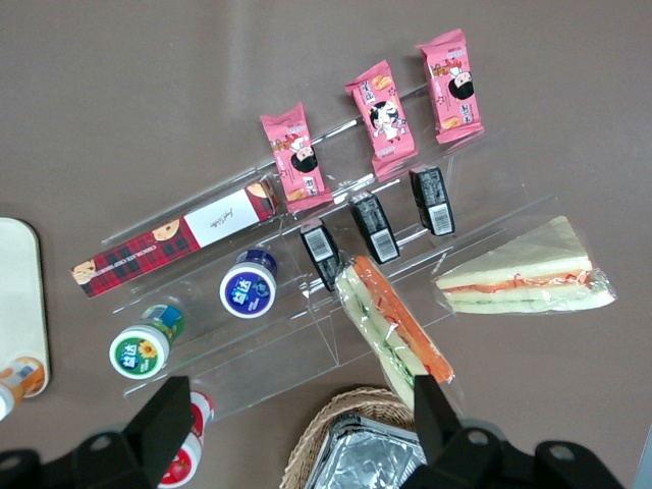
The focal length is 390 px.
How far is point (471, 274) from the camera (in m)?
0.390
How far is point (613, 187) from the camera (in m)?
0.570
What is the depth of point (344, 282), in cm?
40.0
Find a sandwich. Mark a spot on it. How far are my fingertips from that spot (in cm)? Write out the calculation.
Where the fingertips would meet: pixel (305, 380), depth ~ 15.5 cm
Sandwich: pixel (540, 272), depth ~ 34.4 cm
Forward = object depth - fingertip depth = 34.4 - 15.5 = 18.9 cm
Right of the fingertips ~ 19.5 cm
Down from the fingertips ~ -2.9 cm
Straight-line distance = sqrt(forward**2 + right**2 + down**2) = sqrt(18.9**2 + 19.5**2 + (-2.9)**2) = 27.3 cm
